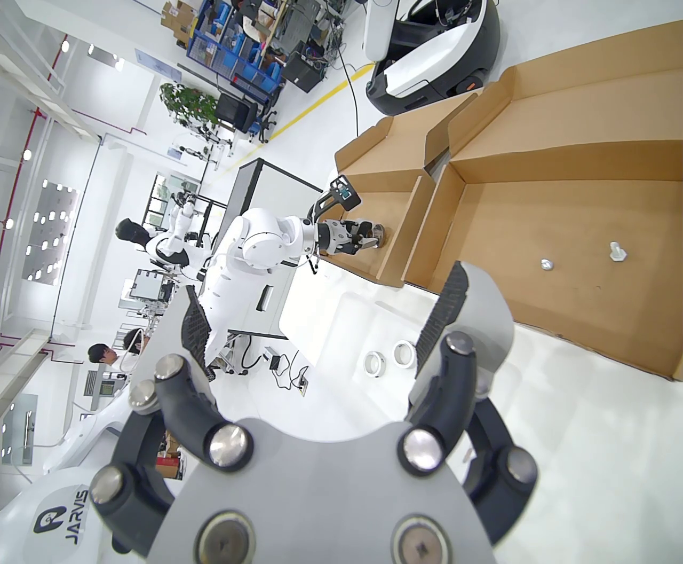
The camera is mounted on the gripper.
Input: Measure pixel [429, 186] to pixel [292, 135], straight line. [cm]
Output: It's about 341.1 centimetres.
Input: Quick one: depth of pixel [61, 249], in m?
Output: Approximately 4.741 metres.
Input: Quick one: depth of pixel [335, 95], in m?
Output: That's 2.666 metres.
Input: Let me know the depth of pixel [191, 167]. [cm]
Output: I'd estimate 566.5 centimetres.
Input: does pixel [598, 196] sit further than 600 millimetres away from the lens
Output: no
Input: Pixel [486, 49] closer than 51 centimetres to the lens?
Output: no
